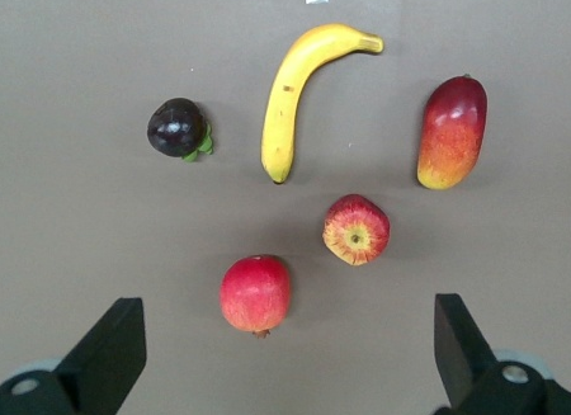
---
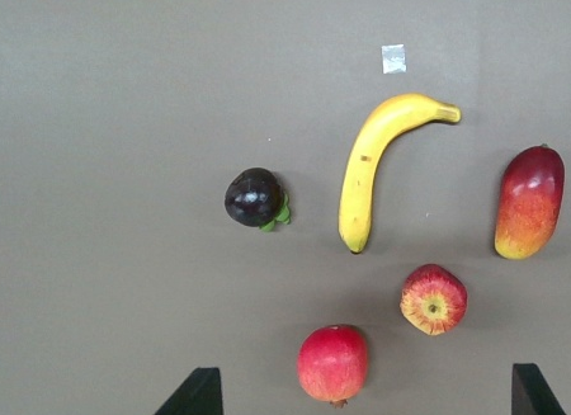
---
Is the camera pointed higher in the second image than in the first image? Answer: yes
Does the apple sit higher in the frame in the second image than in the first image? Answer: no
